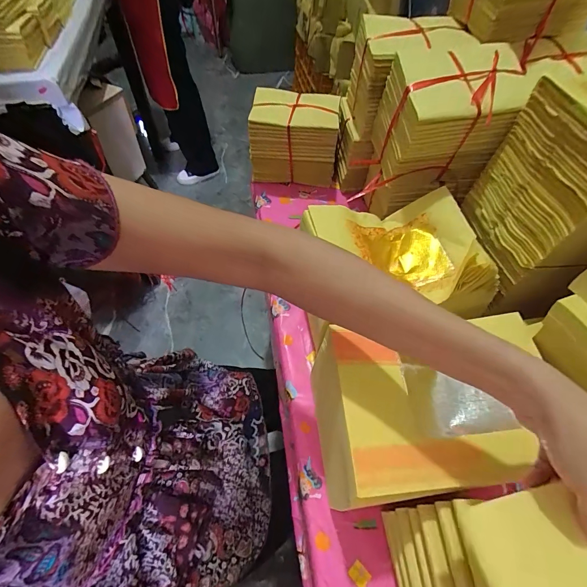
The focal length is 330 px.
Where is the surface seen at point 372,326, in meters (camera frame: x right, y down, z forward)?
(0.065, 0.027, 0.275)

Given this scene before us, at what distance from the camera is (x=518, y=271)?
40.8cm

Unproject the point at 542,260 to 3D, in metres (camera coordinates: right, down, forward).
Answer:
(0.283, -0.037, 0.379)

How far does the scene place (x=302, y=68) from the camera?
6.804ft

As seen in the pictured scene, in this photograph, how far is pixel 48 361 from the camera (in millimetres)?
215

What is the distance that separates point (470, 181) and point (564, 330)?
26.9 centimetres

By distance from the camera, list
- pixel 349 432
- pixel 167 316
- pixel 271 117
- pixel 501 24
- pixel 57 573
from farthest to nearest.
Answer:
pixel 167 316
pixel 271 117
pixel 501 24
pixel 349 432
pixel 57 573

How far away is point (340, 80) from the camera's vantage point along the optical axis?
1.508 m

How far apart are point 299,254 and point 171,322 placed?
1201 mm

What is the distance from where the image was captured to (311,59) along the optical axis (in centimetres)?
190.2

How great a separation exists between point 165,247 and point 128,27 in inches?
69.01

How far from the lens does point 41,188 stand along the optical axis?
0.193 m

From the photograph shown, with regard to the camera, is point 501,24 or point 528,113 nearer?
point 528,113

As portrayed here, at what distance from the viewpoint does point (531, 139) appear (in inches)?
15.01

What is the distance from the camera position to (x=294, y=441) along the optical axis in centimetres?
43.7

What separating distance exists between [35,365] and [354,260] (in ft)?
0.763

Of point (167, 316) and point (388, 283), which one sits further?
point (167, 316)

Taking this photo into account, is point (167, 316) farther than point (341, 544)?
Yes

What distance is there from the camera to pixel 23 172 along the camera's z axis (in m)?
0.189

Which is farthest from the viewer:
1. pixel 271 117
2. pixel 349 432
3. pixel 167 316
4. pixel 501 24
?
pixel 167 316

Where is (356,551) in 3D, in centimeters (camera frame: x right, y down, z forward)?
(7.0, 28.8, 37.0)

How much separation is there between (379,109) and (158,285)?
116.2 centimetres

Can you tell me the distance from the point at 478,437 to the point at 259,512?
37.5cm
